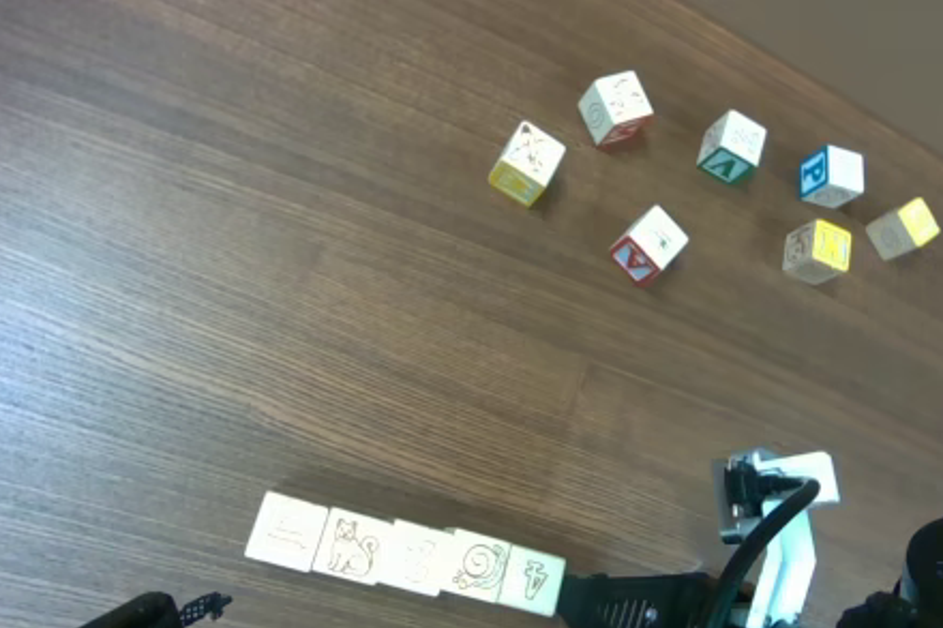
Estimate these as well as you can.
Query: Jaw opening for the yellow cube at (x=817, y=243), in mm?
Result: Approx. 42 mm
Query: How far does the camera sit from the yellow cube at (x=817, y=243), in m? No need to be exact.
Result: Approx. 0.45 m
